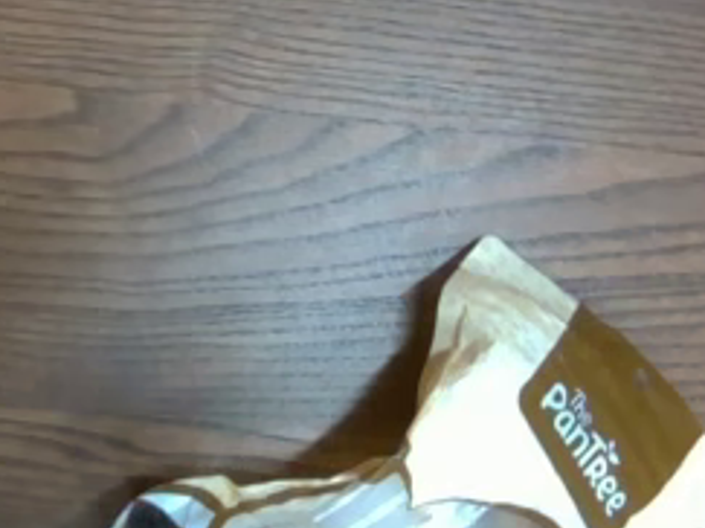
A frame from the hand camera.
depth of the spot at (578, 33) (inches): 15.5
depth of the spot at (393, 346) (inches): 14.7
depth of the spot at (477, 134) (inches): 15.1
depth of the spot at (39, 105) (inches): 13.7
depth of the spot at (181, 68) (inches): 14.2
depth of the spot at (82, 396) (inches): 13.6
